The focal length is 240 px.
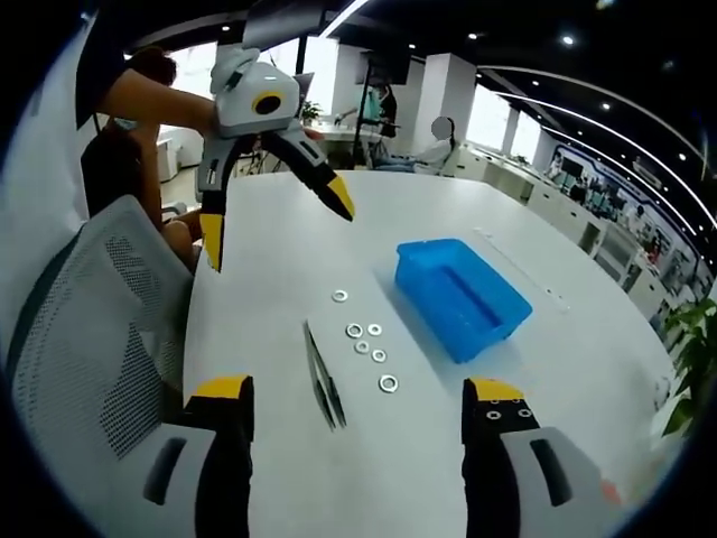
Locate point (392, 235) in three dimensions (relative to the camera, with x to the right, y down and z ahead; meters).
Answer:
(0.062, -0.071, 0.435)

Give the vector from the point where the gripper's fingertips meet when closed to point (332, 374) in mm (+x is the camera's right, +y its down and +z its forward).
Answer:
(-30, 34, 85)

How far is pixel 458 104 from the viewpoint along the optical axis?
3.210m

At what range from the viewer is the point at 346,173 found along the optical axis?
73.7 cm

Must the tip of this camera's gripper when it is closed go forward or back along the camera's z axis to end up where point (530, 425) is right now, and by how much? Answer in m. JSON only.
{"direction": "back", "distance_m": 0.069}

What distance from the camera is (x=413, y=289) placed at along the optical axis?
0.294 meters

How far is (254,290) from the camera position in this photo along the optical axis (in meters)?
0.280

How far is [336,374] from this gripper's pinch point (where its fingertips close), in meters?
0.095

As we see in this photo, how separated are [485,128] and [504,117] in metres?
0.783

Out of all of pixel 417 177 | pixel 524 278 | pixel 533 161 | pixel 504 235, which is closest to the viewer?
pixel 524 278

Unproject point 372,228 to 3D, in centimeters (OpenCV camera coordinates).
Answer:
(2.5, -8.8, 44.9)

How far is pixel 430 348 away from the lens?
0.816ft

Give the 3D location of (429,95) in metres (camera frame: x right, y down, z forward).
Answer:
(1.283, -3.262, 3.299)

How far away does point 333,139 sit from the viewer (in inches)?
76.27

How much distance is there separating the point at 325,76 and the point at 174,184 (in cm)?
302.4

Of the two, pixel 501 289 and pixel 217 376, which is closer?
pixel 217 376

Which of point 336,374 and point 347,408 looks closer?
point 347,408

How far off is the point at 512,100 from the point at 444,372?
6.416m

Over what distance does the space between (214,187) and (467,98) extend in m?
4.841

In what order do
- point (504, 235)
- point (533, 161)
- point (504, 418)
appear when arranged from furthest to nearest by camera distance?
point (533, 161)
point (504, 235)
point (504, 418)

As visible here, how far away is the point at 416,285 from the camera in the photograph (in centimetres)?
28.6

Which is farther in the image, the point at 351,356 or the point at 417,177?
the point at 417,177

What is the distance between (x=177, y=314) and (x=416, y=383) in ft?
1.006

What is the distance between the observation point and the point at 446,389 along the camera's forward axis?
208 mm

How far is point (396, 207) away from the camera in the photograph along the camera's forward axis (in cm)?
54.5

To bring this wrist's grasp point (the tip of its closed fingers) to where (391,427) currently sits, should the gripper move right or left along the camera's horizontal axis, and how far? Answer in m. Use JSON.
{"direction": "right", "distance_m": 0.024}

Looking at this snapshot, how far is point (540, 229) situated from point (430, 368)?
781 mm
